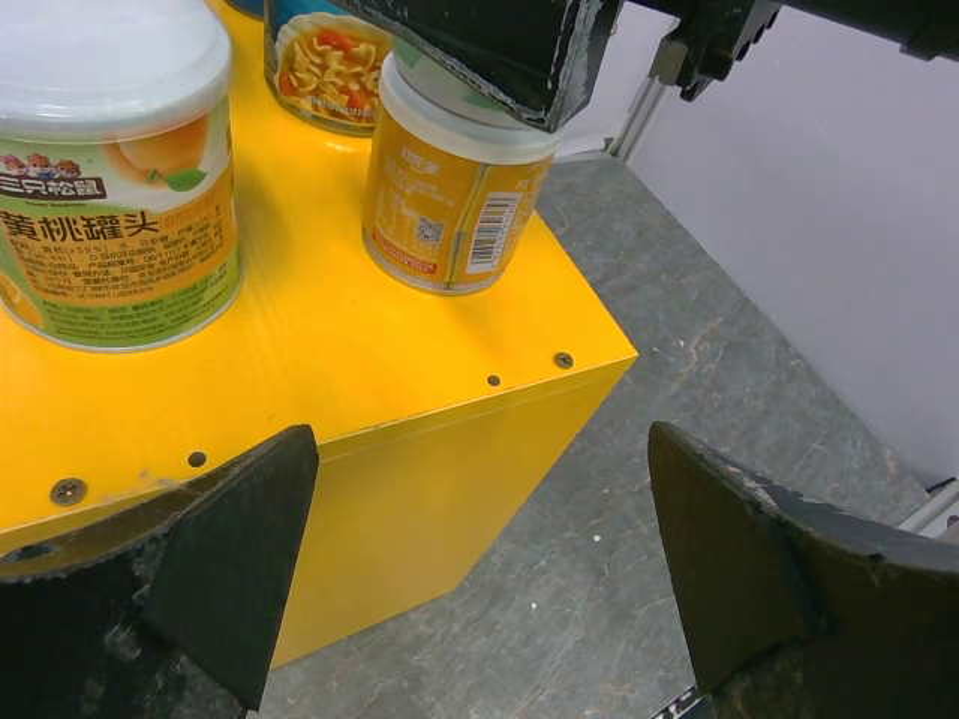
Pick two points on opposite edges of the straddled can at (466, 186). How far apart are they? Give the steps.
Actual span ≈ 6.4 cm
Opposite edges: (370, 152), (534, 210)
Apparent span = √((534 - 370)² + (210 - 152)²) = 174 px
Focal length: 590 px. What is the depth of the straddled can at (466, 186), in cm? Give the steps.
Depth = focal length × actual span / apparent span = 590 × 6.4 / 174 = 21.7 cm
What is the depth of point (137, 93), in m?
0.131
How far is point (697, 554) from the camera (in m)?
0.112
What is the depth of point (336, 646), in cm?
45.8
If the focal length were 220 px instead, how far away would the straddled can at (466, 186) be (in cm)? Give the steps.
Depth = focal length × actual span / apparent span = 220 × 6.4 / 174 = 8.1 cm
